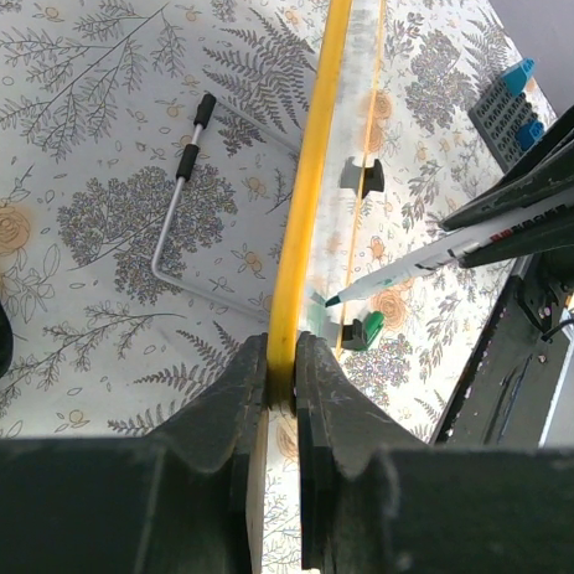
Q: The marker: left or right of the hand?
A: Right
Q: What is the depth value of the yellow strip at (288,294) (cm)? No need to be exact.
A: 12 centimetres
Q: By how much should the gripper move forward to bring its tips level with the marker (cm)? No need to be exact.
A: 6 centimetres
